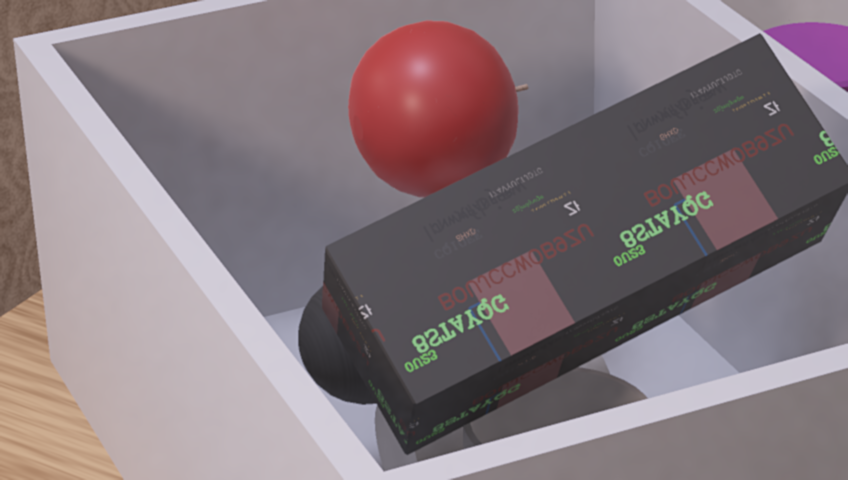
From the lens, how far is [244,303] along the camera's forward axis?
3.064 ft

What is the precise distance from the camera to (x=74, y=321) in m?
1.157

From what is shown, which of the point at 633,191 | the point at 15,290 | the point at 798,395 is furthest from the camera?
the point at 15,290

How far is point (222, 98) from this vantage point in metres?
1.185

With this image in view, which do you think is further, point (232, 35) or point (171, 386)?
point (232, 35)

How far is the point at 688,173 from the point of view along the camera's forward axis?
3.213ft

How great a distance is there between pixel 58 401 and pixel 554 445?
1.334ft

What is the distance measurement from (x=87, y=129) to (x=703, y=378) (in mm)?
320

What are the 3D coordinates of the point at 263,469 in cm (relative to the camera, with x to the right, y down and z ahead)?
(-5.8, 8.3, 92.1)

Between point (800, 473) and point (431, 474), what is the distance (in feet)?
0.476

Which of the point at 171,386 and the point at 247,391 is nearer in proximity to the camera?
the point at 247,391

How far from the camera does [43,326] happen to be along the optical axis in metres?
1.253

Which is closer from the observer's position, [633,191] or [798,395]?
[798,395]

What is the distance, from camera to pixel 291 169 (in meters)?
1.218

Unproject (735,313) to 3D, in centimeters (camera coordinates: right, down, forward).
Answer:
(14.5, 3.4, 118.4)

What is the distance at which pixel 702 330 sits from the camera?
1.220 m

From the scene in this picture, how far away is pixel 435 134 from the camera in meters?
1.088

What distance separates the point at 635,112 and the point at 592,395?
125 mm

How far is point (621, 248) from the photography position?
966mm

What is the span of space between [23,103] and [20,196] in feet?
1.215

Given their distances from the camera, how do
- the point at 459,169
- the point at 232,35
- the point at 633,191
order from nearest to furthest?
the point at 633,191
the point at 459,169
the point at 232,35

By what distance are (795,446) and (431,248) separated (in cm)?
16.1

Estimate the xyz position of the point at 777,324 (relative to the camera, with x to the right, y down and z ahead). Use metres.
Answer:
(0.159, 0.038, 1.148)
